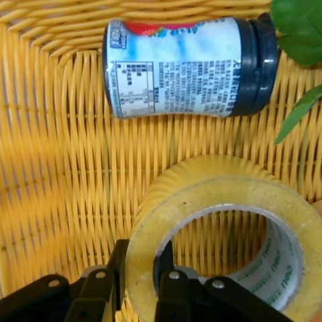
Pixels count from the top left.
the tape @ x=228, y=194 z-depth ... 0.118 meters
more distant: the spot at pixel x=232, y=26 or the spot at pixel x=201, y=141 ... The spot at pixel x=201, y=141
camera-nearest of the spot at pixel x=138, y=272 and the spot at pixel x=229, y=232 ... The spot at pixel x=138, y=272
